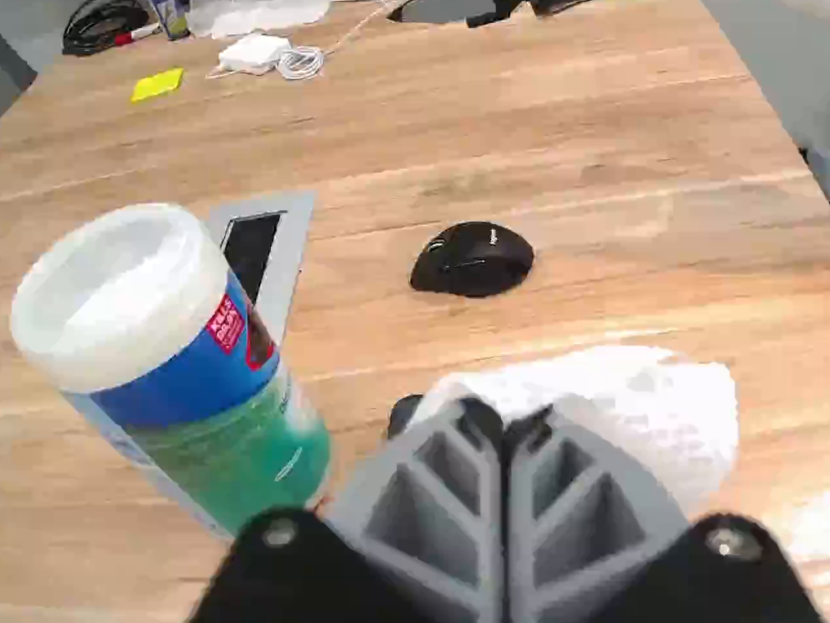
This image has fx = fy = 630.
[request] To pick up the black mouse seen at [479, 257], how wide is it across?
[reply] 0.065 m
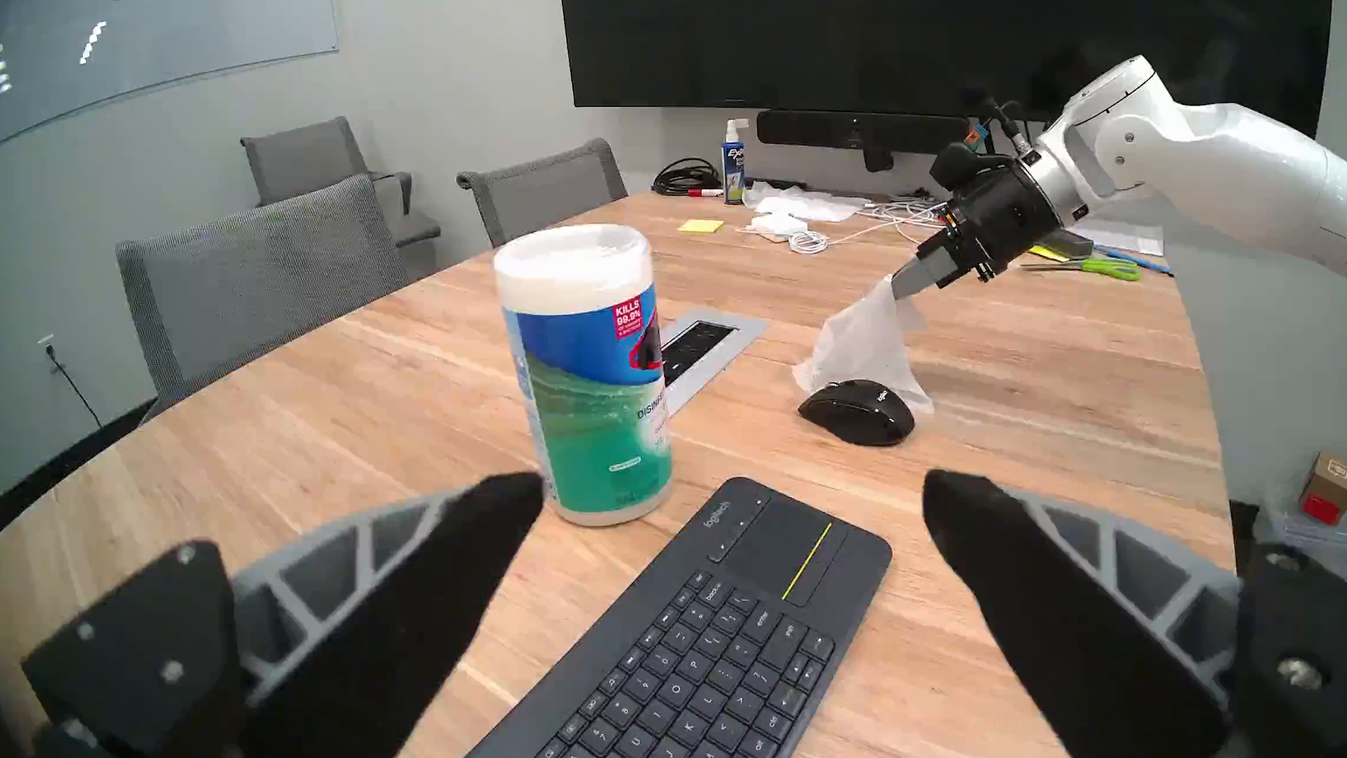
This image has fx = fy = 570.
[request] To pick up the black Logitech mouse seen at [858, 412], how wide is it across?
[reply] 0.062 m
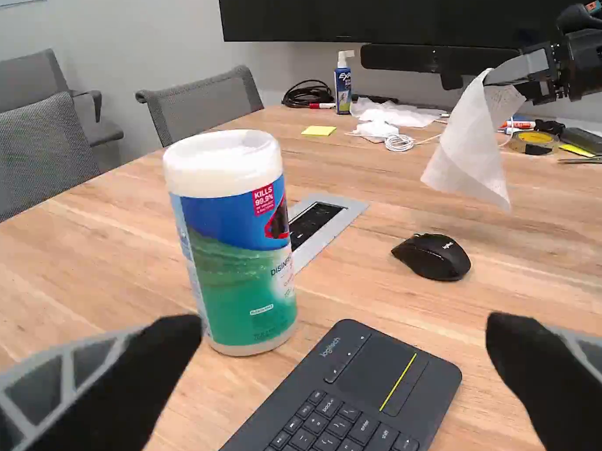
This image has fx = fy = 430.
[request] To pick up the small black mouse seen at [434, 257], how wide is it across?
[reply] 0.082 m
